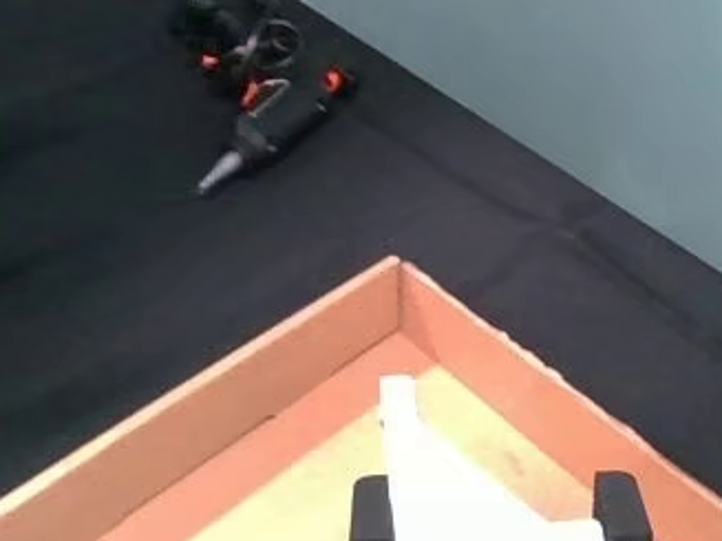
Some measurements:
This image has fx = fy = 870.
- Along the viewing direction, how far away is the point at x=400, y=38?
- 100.2 cm
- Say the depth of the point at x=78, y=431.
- 34.2 cm
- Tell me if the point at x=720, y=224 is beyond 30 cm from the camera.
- yes
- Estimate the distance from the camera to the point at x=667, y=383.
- 35.4 cm
